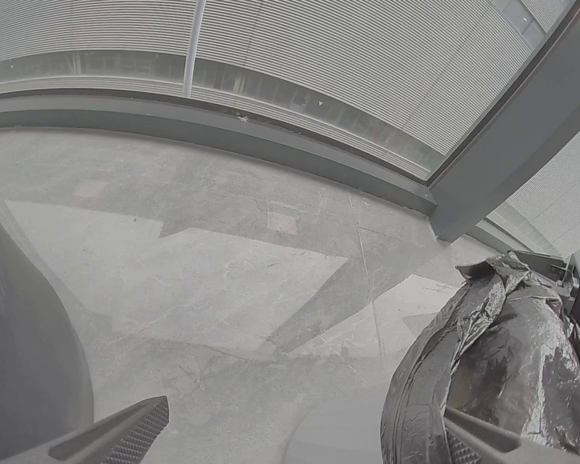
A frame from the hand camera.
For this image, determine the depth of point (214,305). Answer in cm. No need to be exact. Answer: Roughly 27cm.
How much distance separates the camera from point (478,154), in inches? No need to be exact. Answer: Roughly 19in.
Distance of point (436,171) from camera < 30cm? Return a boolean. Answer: False
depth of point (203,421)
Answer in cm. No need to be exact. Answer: Roughly 19cm.
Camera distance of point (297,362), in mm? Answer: Roughly 262mm.
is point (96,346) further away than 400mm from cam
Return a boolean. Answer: False
